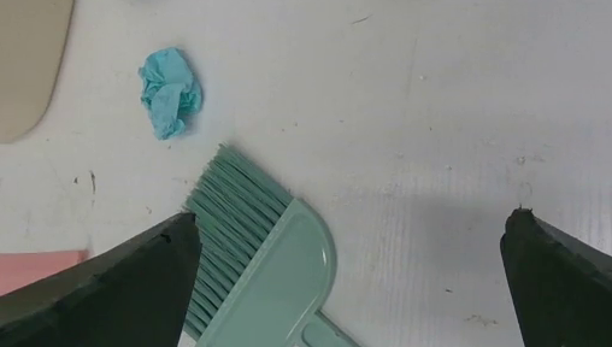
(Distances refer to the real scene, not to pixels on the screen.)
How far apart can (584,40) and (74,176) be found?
14.43 inches

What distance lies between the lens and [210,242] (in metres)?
0.353

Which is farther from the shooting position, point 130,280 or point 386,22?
point 386,22

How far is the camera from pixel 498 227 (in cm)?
28.6

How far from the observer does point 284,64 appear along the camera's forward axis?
347 mm

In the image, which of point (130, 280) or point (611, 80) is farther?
point (611, 80)

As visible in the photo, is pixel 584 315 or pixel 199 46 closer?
pixel 584 315

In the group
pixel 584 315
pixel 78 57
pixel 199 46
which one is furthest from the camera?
pixel 78 57

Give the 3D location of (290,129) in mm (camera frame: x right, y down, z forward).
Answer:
(-10, -30, 342)

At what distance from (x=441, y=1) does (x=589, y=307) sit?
25.7 centimetres

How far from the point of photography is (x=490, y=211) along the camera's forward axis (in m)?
0.289

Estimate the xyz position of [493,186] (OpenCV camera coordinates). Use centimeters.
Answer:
(10.7, 0.7, 28.9)

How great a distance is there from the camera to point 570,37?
0.914 ft

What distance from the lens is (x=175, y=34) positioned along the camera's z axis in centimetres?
38.3

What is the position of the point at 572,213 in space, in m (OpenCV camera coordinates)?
(0.145, 0.022, 0.272)

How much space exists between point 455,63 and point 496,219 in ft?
0.316

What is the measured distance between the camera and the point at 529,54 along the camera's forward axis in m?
0.287

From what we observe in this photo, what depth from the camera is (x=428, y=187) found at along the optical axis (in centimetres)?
30.4

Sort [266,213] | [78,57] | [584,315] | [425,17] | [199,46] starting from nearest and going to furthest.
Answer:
[584,315]
[425,17]
[266,213]
[199,46]
[78,57]

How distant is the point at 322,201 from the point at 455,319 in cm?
10.7

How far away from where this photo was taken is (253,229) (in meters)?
0.341

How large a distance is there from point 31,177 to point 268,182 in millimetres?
208

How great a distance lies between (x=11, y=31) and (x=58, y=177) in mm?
110
